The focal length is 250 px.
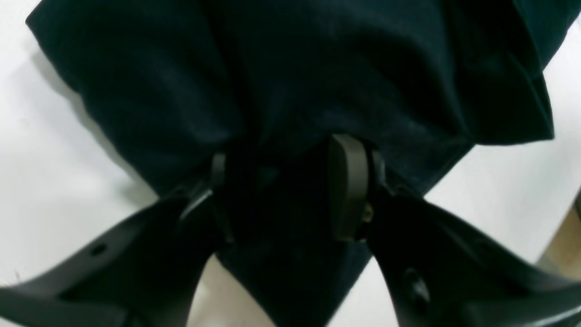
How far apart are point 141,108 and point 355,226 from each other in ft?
0.311

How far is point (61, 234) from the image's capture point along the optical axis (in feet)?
0.351

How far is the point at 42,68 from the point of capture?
0.107 metres

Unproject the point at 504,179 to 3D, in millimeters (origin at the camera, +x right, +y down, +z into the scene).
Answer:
(139, 9, 163)

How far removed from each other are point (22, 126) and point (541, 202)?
29.8 cm

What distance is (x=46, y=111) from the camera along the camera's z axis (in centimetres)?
10.7

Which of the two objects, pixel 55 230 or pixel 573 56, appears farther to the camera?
pixel 573 56

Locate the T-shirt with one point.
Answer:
[291,68]

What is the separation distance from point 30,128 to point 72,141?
0.060 ft

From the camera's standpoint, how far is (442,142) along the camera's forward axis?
0.393 feet

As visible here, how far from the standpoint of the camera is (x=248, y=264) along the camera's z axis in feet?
0.359

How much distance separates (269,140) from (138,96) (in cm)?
5.4

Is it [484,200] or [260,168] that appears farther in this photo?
[484,200]

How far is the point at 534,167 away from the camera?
0.544 ft

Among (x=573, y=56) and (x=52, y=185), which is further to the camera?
(x=573, y=56)

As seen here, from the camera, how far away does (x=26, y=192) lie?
10.5cm

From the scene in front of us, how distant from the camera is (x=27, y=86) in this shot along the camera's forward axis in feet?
0.349

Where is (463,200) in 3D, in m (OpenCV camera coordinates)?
(0.109, 0.022, 0.159)
